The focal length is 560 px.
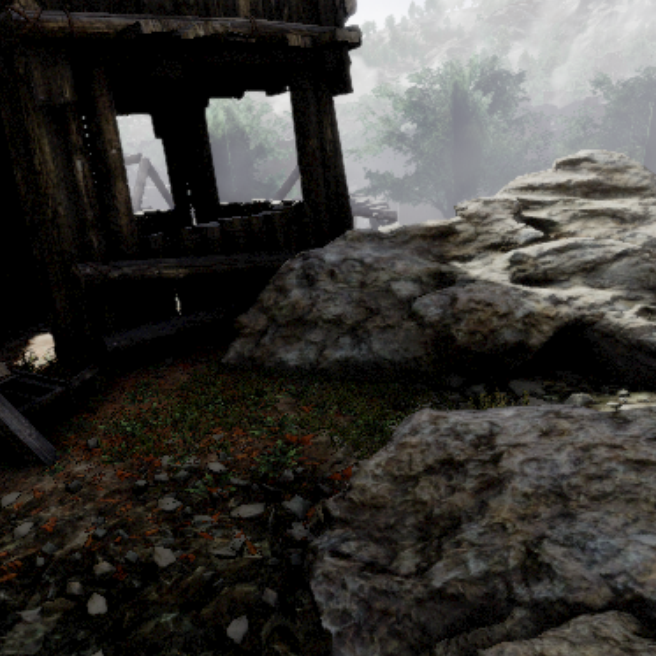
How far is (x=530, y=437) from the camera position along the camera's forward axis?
2007 millimetres

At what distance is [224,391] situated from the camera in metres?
4.14

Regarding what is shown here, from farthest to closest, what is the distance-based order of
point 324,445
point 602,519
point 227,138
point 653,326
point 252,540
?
point 227,138 > point 653,326 > point 324,445 > point 252,540 > point 602,519

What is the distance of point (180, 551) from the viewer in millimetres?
2565

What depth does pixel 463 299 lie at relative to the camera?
4.46 meters

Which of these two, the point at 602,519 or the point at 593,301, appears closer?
the point at 602,519

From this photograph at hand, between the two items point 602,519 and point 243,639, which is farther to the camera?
point 243,639

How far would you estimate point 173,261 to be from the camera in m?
5.53

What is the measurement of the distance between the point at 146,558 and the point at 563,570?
188cm

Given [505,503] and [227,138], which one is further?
[227,138]

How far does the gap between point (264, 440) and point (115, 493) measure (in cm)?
100

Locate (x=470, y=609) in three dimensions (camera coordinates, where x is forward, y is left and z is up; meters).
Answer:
(1.54, -0.39, -0.79)

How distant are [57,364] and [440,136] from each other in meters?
35.4

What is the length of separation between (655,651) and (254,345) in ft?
13.5

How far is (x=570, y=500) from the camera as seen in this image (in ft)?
5.67

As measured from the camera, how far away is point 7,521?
289cm

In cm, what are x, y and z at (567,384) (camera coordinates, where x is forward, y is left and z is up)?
(417, -168, -43)

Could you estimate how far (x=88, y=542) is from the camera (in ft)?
8.74

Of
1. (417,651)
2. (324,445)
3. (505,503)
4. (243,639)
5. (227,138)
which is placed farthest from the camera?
(227,138)

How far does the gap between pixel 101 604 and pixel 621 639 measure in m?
1.94

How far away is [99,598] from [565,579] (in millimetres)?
1848

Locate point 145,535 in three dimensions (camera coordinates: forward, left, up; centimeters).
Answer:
(270, 94, -107)

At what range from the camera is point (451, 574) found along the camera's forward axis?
164 cm
